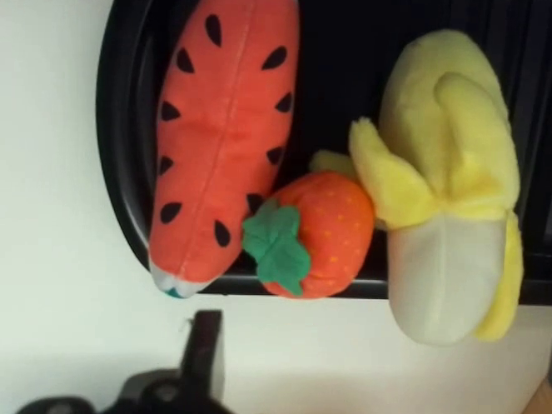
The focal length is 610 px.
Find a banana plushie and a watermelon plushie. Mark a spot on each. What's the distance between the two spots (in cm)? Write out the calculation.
Banana plushie: at (433, 169), depth ≈ 23.2 cm
Watermelon plushie: at (226, 107), depth ≈ 23.4 cm
Difference in the image plane ≈ 8.3 cm
Depth difference = 23.4 - 23.2 = 0.2 cm
Straight-line distance = √(difference in the image plane² + depth difference²) = √(8.3² + 0.2²) = 8.3 cm
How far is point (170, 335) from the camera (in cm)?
32.9
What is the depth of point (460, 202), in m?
0.230
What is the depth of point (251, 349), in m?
0.330
